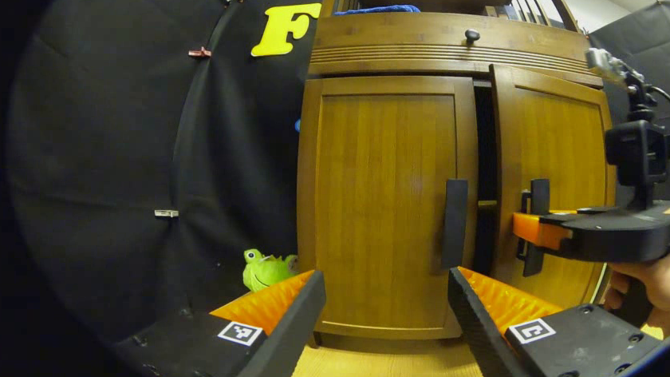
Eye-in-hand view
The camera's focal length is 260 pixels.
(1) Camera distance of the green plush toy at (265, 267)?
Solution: Around 53.5cm
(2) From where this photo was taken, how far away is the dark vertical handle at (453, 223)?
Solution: Around 31.2cm
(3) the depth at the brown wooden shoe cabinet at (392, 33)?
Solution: Around 35.7cm
